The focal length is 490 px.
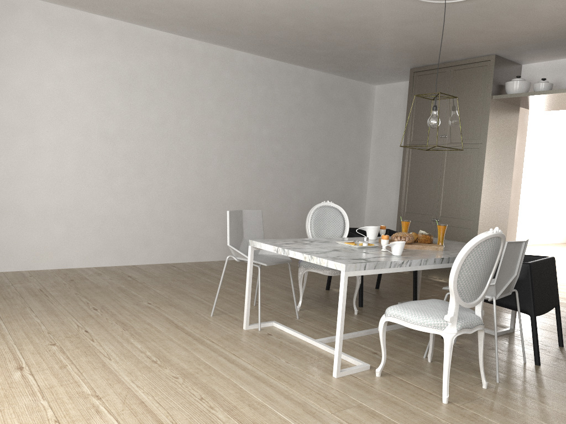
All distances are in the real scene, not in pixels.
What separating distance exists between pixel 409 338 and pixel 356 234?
108cm

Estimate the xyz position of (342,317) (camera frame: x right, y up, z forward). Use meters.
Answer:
(0.30, -0.53, 2.46)

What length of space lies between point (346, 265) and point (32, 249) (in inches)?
127

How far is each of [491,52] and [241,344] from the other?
12.6 feet

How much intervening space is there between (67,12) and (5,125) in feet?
3.78

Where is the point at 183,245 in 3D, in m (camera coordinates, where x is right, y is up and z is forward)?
(-1.08, -0.36, 5.30)

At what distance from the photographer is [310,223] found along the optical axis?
4.00m

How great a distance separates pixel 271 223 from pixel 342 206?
120 cm

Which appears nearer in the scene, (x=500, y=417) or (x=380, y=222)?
(x=500, y=417)

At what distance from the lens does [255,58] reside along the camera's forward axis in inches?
221

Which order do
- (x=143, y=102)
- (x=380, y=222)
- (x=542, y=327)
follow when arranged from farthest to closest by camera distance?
(x=380, y=222) → (x=143, y=102) → (x=542, y=327)

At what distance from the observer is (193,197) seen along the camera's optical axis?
209 inches

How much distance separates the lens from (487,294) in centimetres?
269

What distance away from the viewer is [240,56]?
550 cm

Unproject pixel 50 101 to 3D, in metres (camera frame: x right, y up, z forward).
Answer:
(-2.07, 0.98, 4.37)

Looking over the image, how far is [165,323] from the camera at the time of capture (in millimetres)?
3164

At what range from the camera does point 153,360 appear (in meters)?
2.54

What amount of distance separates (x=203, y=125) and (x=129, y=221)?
4.27 ft

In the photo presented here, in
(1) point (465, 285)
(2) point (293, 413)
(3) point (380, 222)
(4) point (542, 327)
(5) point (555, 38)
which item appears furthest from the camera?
(3) point (380, 222)

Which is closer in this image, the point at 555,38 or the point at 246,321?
the point at 246,321

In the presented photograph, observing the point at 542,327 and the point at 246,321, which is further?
the point at 542,327

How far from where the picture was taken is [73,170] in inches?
179

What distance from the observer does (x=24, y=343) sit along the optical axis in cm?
265
